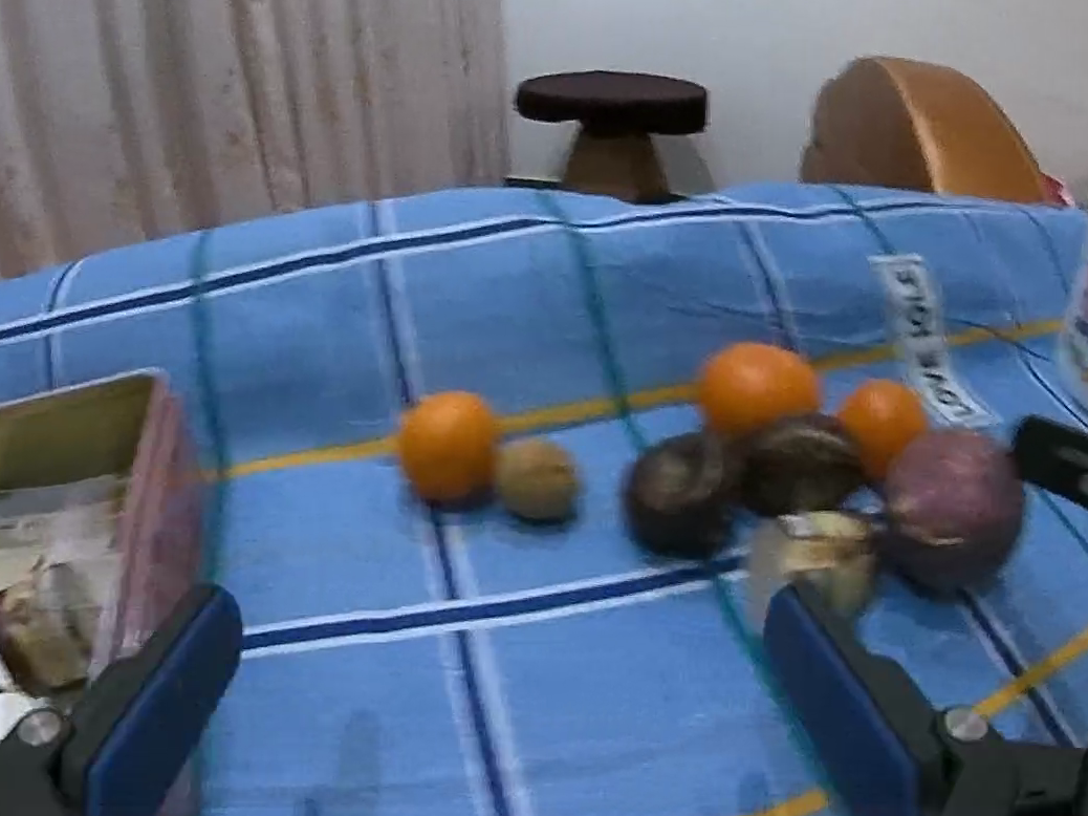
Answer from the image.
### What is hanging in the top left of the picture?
A light-coloured curtain.

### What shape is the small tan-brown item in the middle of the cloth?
It is roughly round, like a ball.

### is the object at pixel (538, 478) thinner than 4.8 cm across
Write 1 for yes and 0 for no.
1

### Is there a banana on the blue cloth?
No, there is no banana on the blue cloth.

